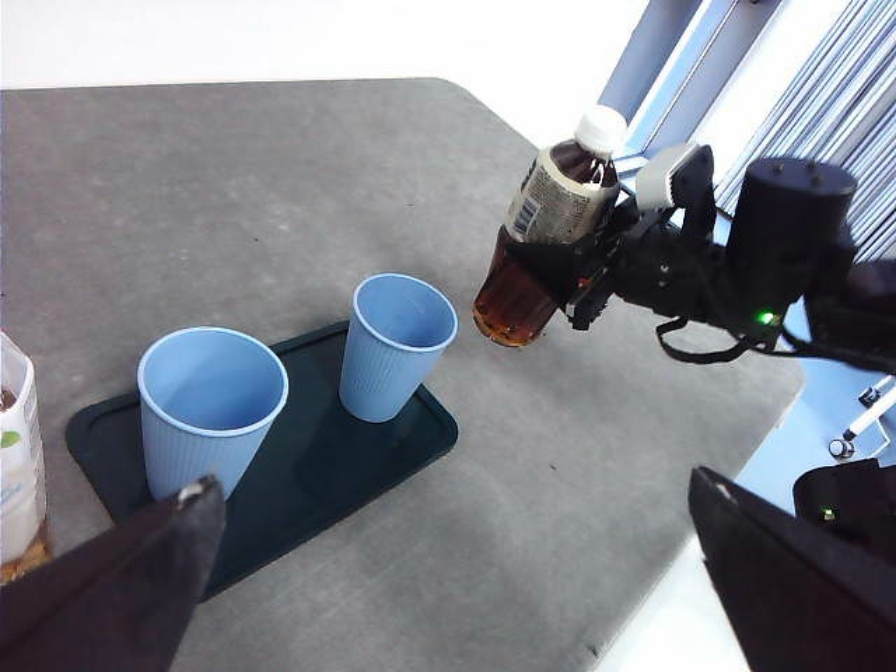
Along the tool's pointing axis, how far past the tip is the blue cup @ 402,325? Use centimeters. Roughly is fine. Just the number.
40

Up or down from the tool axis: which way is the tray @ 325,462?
down

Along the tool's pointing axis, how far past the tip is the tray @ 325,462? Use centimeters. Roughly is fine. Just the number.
32

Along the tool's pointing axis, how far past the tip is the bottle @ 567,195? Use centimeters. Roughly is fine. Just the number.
38

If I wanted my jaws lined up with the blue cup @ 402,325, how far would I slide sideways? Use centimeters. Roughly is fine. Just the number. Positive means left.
+5

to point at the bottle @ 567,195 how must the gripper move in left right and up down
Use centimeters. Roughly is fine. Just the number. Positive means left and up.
(-8, +0)

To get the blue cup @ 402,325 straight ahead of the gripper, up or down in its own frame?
down

